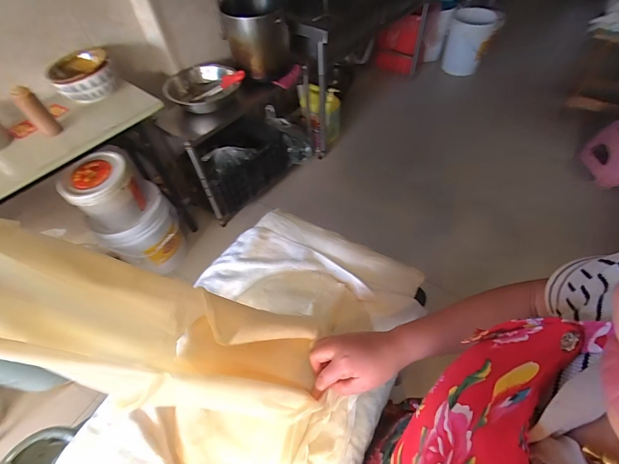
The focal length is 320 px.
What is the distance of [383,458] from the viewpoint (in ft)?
1.38

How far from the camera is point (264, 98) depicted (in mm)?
1758

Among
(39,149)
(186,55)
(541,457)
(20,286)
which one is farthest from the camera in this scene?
(186,55)

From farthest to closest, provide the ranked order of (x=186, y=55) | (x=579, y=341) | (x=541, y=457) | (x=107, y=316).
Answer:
1. (x=186, y=55)
2. (x=107, y=316)
3. (x=579, y=341)
4. (x=541, y=457)

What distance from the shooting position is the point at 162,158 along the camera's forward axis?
5.210 feet

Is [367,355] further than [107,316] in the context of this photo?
Yes

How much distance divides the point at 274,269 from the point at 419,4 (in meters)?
2.42

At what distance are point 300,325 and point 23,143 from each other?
1.32 m

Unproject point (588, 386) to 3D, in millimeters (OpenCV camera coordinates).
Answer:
(168, 93, 191)

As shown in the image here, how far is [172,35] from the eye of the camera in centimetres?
150.7

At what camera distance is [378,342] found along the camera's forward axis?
1.424 ft

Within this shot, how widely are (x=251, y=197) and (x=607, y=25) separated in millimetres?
2229

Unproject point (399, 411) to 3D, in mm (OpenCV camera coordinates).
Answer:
(141, 281, 497)

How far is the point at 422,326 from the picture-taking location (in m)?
0.44

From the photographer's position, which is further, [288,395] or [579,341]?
[288,395]

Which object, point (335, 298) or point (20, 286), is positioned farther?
point (335, 298)

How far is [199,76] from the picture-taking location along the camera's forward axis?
1509 mm

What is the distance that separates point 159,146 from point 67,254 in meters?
1.42

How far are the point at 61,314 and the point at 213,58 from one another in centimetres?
172.8

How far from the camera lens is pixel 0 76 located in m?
1.14

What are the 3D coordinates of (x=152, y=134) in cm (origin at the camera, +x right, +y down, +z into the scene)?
(-73.3, -45.7, 147.8)

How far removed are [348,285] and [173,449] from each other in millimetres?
347

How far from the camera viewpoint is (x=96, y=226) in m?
1.30
